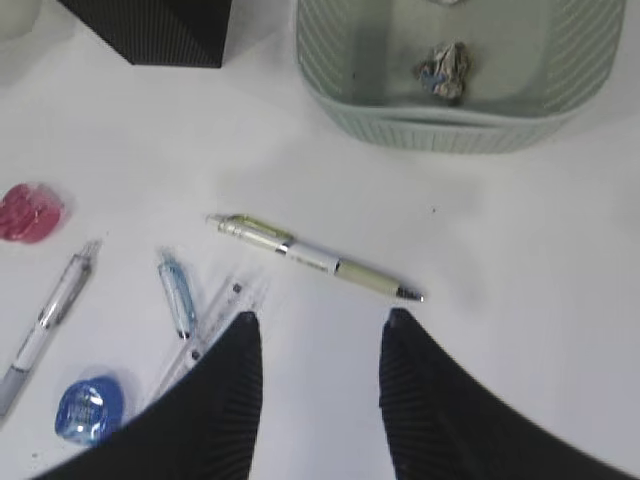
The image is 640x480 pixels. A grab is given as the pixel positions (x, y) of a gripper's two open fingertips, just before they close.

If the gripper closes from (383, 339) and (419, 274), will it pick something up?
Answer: No

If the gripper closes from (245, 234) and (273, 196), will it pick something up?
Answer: No

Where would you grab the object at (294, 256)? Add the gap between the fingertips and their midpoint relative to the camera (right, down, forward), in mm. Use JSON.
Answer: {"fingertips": [[303, 283], [323, 233]], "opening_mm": 34, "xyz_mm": [-5, 24, 311]}

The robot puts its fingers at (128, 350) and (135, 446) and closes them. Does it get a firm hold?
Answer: No

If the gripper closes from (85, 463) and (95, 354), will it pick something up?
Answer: Yes

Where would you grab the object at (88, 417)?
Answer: [[87, 361], [101, 455]]

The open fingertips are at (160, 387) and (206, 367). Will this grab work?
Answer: No

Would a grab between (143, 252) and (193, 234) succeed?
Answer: No

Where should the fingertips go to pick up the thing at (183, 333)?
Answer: [[158, 315], [210, 295]]

